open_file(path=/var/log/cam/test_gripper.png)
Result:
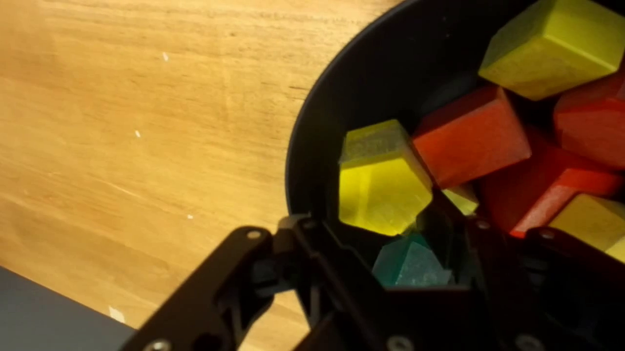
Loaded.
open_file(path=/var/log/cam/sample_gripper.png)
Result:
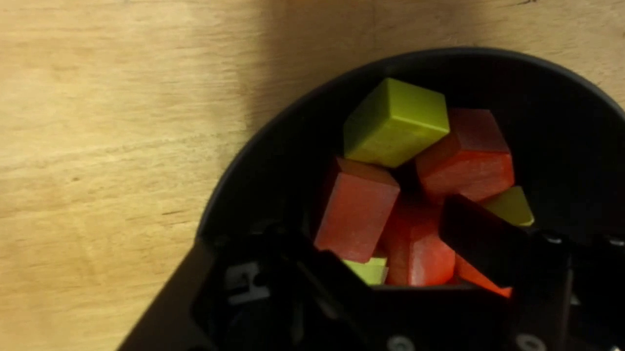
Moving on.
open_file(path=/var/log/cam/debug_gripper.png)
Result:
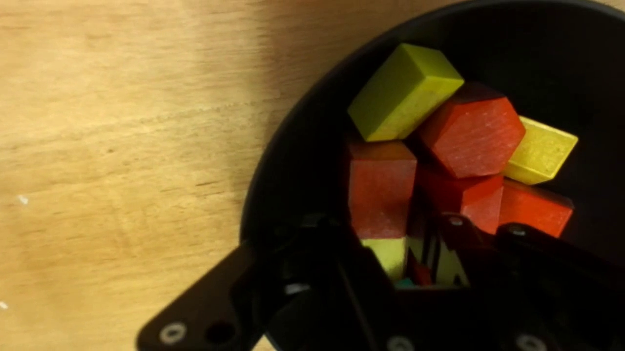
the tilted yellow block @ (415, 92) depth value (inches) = 5
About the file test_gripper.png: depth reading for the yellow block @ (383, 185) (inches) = 6
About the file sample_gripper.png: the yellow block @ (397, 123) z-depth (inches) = 5
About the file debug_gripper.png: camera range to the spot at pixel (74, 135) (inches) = 7
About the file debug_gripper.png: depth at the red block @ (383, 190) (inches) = 6
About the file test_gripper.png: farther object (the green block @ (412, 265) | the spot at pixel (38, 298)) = spot at pixel (38, 298)
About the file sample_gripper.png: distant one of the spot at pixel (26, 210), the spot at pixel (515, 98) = spot at pixel (26, 210)
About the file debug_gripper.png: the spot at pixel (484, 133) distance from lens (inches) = 6
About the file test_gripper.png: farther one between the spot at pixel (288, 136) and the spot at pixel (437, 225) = spot at pixel (288, 136)
